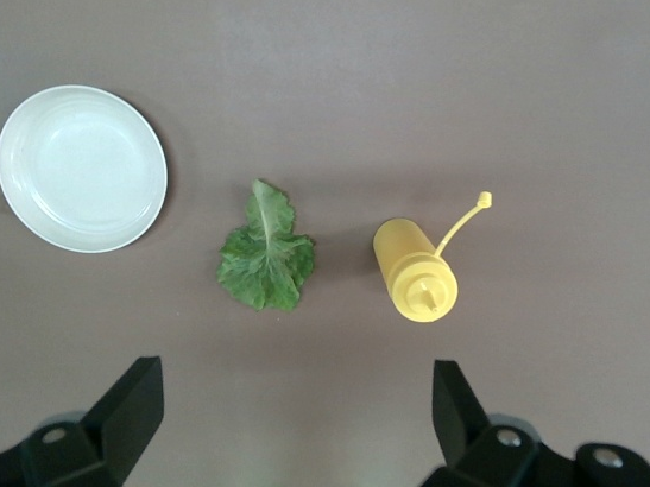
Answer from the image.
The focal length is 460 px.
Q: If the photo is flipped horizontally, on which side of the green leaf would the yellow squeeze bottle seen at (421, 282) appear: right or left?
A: Left.
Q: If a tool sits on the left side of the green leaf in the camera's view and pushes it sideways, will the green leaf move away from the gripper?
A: No.
